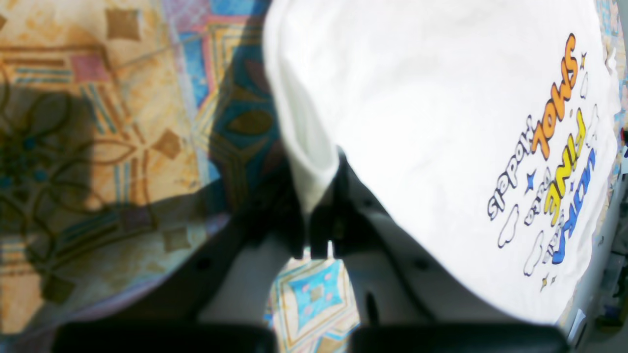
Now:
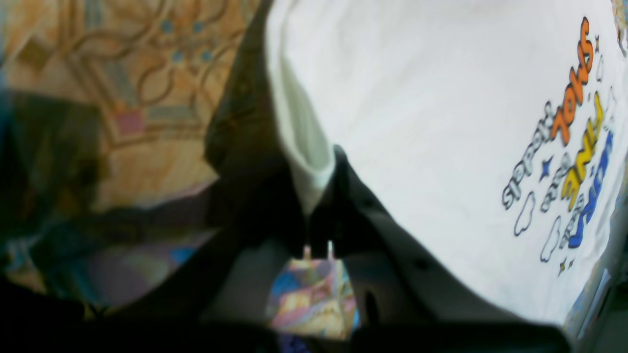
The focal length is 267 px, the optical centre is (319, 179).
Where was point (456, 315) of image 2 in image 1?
on the gripper
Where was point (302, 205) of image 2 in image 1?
moved
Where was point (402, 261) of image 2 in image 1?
on the gripper
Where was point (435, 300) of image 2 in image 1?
on the gripper
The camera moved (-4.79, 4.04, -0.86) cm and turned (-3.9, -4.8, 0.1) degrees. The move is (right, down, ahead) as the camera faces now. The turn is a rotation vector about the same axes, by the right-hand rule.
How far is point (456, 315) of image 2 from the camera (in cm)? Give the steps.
In image 1: it moves with the camera, so can't triangulate
Depth: about 5.2 cm
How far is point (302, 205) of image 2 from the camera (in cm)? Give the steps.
In image 1: it moved, so can't triangulate
Depth: about 10.0 cm
